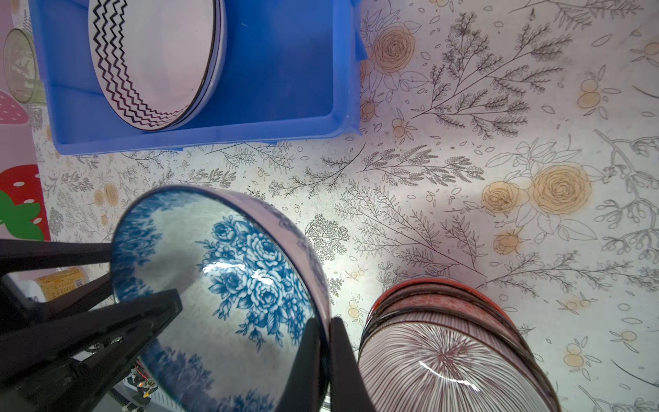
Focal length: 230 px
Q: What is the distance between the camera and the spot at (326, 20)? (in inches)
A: Roughly 9.2 inches.
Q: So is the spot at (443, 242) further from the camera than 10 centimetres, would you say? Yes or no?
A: Yes
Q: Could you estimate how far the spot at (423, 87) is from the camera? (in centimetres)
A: 21.6 centimetres, roughly.
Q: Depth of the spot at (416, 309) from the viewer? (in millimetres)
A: I'd say 152 millimetres.
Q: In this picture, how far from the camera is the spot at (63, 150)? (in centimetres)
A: Close to 27.0 centimetres.
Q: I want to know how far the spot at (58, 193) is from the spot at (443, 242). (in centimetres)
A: My estimate is 71.0 centimetres.
